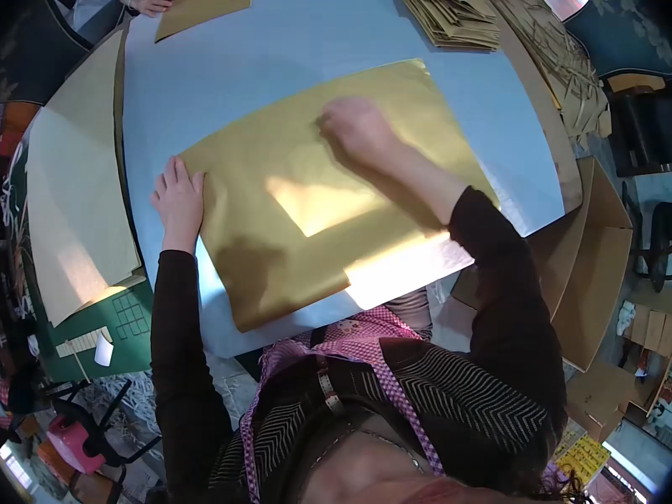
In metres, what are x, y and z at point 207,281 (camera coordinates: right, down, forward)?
(-0.220, 0.049, 0.402)

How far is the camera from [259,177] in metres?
0.39

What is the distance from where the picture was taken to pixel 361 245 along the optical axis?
405 millimetres

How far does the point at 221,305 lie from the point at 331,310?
0.624ft

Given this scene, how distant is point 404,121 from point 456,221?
0.662ft

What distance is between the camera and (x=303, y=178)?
39.5 centimetres

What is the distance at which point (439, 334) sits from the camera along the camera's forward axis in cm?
102.8

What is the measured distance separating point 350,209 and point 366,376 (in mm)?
254

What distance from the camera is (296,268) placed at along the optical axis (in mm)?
398

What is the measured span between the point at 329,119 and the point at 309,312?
0.30 meters

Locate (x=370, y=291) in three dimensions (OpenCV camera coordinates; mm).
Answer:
(57, 64, 416)

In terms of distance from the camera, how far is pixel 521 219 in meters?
0.44

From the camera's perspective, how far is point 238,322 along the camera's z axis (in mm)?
382

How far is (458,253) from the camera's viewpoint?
0.43 m

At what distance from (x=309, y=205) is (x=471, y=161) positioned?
11.73 inches

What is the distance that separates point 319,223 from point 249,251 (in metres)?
0.12

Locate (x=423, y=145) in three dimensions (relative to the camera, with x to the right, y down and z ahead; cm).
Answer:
(14.4, -17.6, 38.6)

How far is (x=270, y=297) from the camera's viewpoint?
0.39 metres
